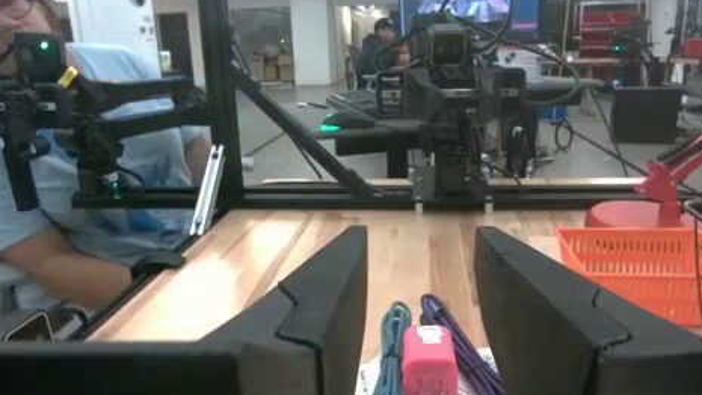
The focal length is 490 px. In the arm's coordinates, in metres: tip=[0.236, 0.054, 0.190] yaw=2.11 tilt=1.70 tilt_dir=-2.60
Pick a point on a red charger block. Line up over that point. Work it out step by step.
Red charger block: at (429, 368)
Going straight down, the gripper lands: below the image
Error right in the image ≈ 0.024 m
Error up in the image ≈ 0.166 m
Image right, in the arm's axes = (cos(yaw), sin(yaw)) = (cos(2.11), sin(2.11)) = (-0.513, 0.858)
Image up, in the arm's axes = (-sin(yaw), cos(yaw)) = (-0.858, -0.513)
Move = error right × image right + error up × image up = 0.024 × (-0.513, 0.858) + 0.166 × (-0.858, -0.513) = (-0.155, -0.065) m
Target = tip + move = (0.236, 0.054) + (-0.155, -0.065) = (0.081, -0.011) m
Distance to move = √((-0.155)² + (-0.065)²) = 0.168 m
Already lined up (within 0.02 m)? 0.168 ≥ 0.02, so no
